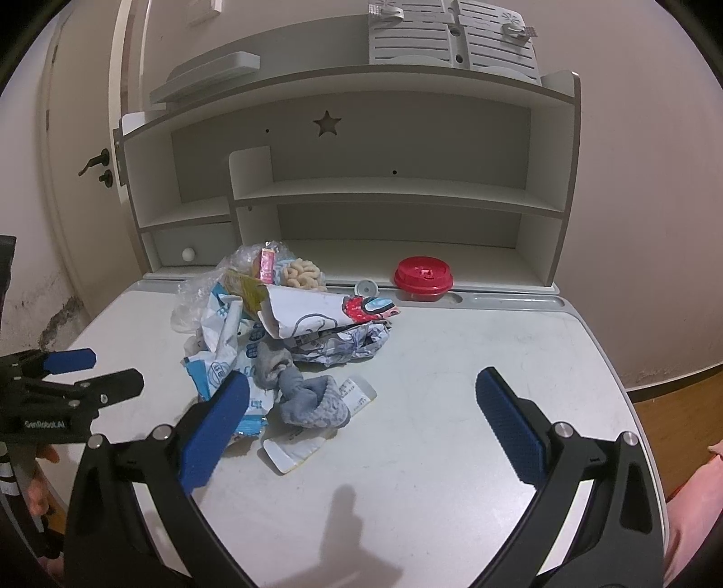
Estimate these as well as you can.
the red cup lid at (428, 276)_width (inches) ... 3.2
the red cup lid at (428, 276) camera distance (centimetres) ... 36.8
